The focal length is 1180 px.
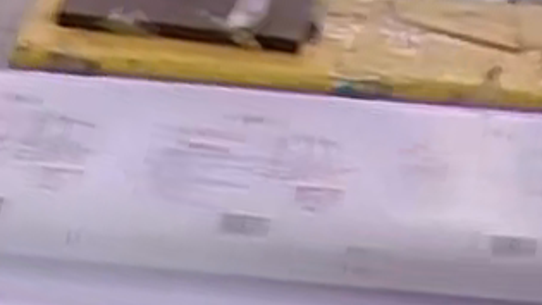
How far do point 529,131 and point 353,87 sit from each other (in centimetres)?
12.3

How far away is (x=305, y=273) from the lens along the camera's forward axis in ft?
2.296

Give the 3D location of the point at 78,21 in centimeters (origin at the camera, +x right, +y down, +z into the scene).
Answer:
(-13.9, -9.4, 85.5)

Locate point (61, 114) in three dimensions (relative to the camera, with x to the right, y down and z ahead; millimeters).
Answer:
(-141, -25, 792)

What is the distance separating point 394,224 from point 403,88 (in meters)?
0.147

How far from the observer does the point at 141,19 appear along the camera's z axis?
85.6 centimetres

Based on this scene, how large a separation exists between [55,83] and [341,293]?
0.259m

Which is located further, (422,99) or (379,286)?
(422,99)

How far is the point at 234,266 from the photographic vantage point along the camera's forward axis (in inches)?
27.54

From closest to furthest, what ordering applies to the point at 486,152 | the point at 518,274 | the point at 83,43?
the point at 518,274 < the point at 486,152 < the point at 83,43

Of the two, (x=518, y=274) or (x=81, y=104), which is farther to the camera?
(x=81, y=104)

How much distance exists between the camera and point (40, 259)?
2.290ft

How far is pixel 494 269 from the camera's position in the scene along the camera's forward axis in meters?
0.683

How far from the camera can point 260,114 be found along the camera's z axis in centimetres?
79.9

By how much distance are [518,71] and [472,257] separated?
0.626 ft

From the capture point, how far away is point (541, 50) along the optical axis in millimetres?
843

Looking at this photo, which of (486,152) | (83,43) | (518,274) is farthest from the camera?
(83,43)

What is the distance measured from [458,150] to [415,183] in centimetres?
5.2

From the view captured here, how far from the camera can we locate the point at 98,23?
85.6cm

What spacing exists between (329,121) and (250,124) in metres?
0.053

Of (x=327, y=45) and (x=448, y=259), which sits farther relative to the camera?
(x=327, y=45)

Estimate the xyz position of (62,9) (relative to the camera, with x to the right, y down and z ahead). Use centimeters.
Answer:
(-15.1, -10.3, 85.8)

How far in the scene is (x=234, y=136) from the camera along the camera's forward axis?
2.546 ft
